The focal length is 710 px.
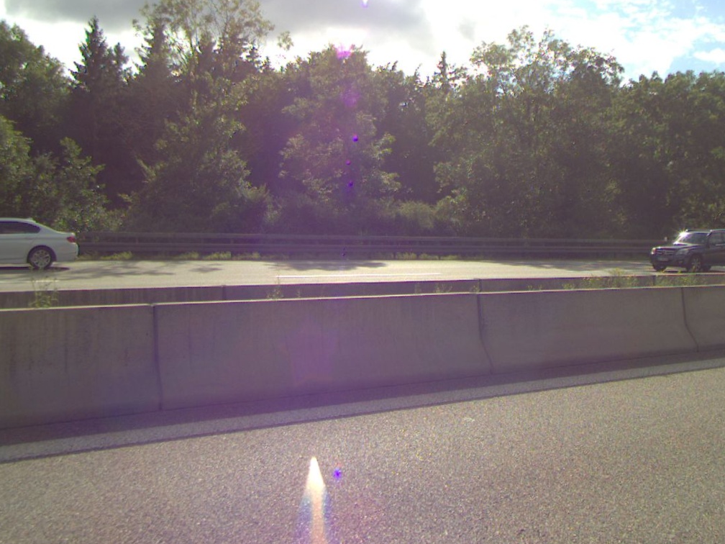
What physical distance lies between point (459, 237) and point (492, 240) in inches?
108

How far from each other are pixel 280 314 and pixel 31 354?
2.12 metres

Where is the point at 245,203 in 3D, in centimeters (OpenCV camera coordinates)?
(-593, -335, 3557)

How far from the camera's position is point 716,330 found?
980 centimetres

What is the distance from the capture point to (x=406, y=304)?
726cm

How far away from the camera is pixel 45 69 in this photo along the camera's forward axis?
57870mm

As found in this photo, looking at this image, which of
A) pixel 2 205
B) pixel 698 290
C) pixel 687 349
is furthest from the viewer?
pixel 2 205

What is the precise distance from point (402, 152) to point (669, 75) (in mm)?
27699

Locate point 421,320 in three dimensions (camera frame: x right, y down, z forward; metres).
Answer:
(0.60, 0.47, 7.33)

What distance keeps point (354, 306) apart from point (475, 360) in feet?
4.95

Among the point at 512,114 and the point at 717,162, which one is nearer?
the point at 512,114

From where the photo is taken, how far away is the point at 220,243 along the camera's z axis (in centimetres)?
2920

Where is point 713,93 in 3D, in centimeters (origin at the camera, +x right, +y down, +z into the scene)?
(2582, -1266, 5223)

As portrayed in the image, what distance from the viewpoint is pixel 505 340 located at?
7879 mm

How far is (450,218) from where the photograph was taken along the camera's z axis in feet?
137

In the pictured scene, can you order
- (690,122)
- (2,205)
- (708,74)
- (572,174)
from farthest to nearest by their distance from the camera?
1. (708,74)
2. (690,122)
3. (572,174)
4. (2,205)

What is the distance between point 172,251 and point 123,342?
23.5 meters

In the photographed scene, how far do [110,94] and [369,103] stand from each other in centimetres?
2932

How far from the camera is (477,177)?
44.2 meters

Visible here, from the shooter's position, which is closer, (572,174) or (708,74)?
(572,174)

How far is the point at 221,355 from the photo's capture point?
20.3ft

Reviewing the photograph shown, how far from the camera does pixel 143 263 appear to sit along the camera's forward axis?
22.2 m

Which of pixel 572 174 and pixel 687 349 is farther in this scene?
pixel 572 174
